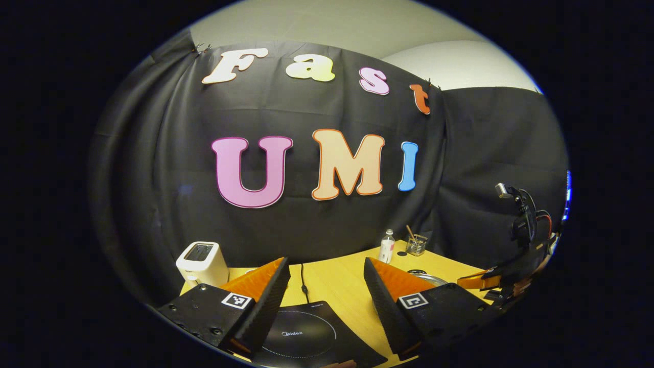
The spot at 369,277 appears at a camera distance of 12.0 cm.
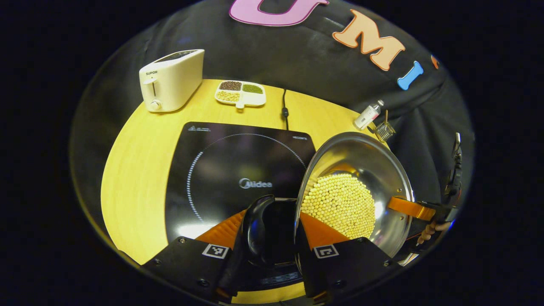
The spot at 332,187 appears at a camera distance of 19.1 cm.
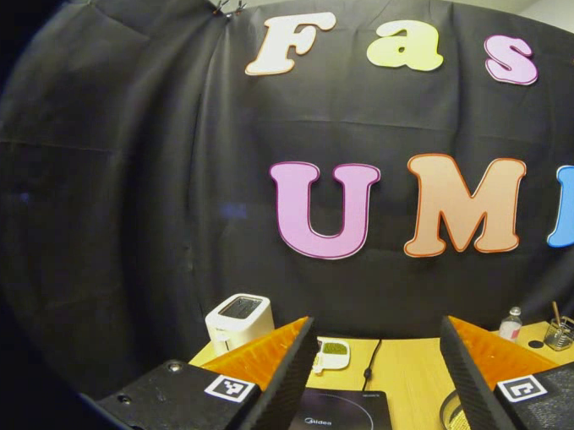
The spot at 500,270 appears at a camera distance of 55.1 cm.
